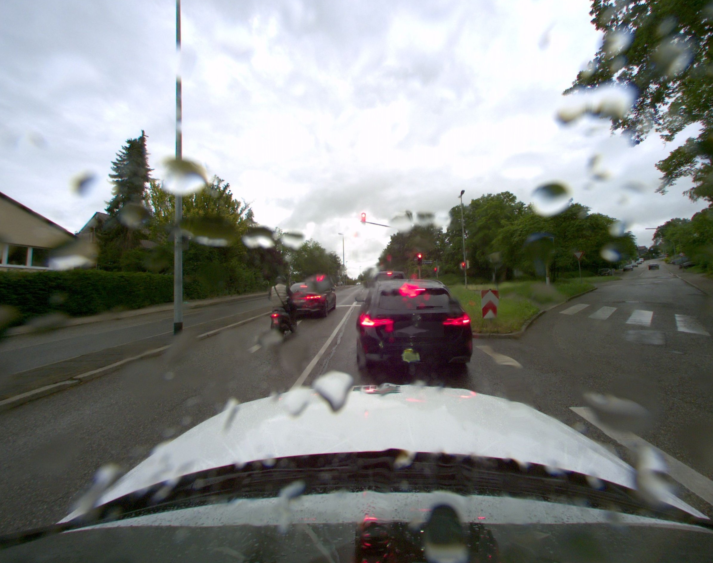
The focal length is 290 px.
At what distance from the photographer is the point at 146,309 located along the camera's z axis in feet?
61.8

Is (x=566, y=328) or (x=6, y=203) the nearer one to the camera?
(x=566, y=328)

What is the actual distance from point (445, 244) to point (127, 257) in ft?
146

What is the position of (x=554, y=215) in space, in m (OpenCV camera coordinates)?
(12.23, -4.04, 17.00)

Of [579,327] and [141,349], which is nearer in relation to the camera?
[141,349]

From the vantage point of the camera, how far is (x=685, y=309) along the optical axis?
9.45 metres

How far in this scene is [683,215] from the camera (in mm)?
18467

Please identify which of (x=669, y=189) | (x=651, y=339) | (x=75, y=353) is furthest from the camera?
(x=669, y=189)

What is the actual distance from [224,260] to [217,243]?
191 centimetres

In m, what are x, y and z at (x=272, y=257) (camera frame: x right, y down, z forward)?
(-12.21, -3.52, 43.32)

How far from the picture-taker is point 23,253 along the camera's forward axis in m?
24.0

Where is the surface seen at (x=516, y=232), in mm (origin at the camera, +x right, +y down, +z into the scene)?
(10203, -3107, 17668)

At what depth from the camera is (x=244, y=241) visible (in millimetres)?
29254

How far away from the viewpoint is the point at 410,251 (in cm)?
6284

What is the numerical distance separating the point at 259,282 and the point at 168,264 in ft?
50.8

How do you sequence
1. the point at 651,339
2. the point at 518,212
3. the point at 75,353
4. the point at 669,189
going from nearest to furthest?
1. the point at 651,339
2. the point at 75,353
3. the point at 669,189
4. the point at 518,212

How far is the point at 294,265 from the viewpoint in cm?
7461

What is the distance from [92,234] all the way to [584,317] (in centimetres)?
4136

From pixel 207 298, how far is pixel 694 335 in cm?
2888

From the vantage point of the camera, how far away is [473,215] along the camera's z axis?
4684cm

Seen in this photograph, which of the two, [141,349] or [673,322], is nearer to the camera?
[141,349]

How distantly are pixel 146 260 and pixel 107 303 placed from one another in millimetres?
6674

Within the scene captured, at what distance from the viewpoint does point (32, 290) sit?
13064mm
